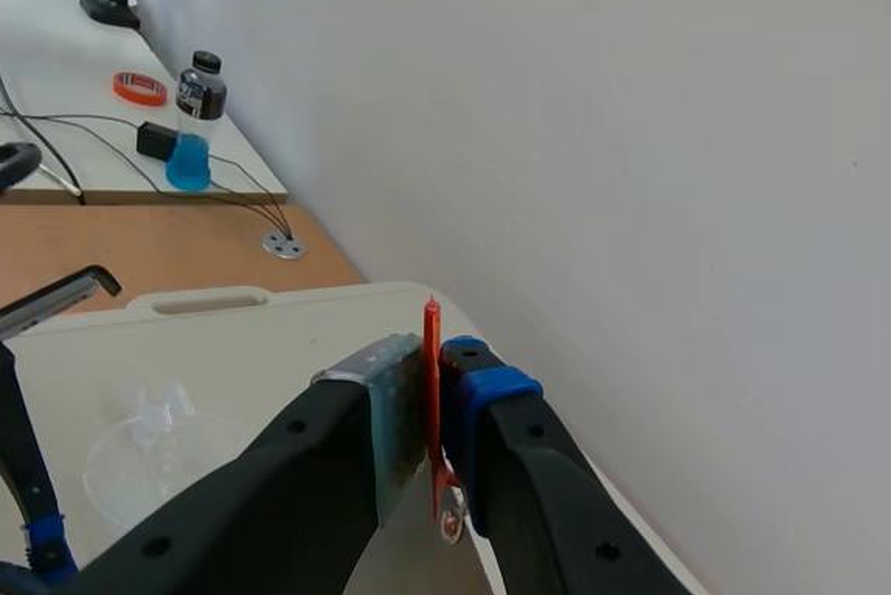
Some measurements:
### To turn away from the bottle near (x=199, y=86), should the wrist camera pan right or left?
right

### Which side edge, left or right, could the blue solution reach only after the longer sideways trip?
right

